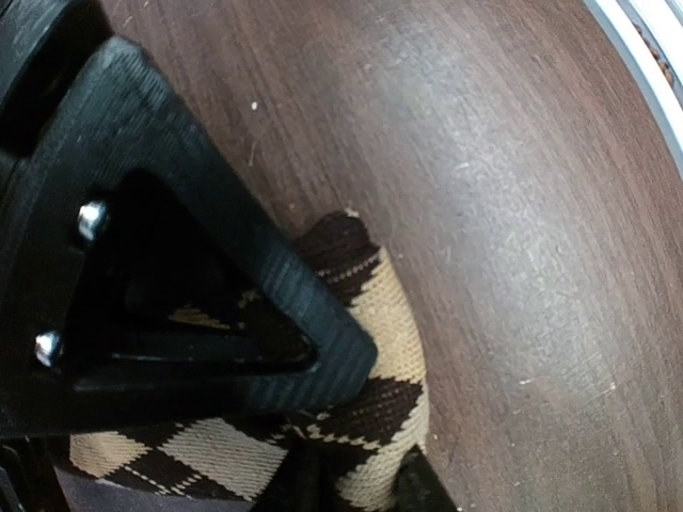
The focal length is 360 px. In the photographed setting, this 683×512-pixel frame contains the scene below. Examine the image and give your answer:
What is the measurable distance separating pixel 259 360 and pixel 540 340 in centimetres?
7.7

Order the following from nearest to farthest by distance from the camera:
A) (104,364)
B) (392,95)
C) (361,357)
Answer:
1. (104,364)
2. (361,357)
3. (392,95)

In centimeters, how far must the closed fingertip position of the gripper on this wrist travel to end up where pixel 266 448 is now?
2.6

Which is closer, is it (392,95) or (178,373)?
(178,373)

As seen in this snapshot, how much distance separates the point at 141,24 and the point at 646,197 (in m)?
0.190

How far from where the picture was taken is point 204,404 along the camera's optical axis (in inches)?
2.19

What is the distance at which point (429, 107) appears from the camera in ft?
0.304

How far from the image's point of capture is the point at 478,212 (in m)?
0.093

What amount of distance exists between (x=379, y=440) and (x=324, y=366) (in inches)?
0.96

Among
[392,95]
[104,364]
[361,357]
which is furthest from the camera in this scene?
[392,95]

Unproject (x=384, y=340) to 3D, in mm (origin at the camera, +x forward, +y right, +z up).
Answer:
(82, 8, -17)

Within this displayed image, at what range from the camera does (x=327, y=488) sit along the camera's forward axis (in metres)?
0.073

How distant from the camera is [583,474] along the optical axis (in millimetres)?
92

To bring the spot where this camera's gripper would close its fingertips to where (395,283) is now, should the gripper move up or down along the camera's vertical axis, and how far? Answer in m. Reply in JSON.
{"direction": "up", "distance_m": 0.049}

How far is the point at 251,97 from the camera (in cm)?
9.9

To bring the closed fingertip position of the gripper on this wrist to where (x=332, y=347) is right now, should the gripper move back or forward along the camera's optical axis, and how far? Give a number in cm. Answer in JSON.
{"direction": "back", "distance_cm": 2.5}

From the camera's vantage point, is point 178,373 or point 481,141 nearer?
point 178,373

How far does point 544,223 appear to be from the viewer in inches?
3.57

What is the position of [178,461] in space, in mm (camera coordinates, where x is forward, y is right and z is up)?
(100, -58, -66)

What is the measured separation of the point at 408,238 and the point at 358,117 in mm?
37

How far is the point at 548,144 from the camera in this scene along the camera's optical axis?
8.9 cm

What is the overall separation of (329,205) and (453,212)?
0.111 ft

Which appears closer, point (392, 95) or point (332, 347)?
point (332, 347)

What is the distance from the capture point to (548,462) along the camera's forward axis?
0.308 ft

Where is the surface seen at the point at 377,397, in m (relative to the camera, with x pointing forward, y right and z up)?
(0.079, 0.006, -0.030)

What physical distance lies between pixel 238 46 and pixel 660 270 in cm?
15.5

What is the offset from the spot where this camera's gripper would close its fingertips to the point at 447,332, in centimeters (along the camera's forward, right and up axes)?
(0.3, 2.6, 3.5)
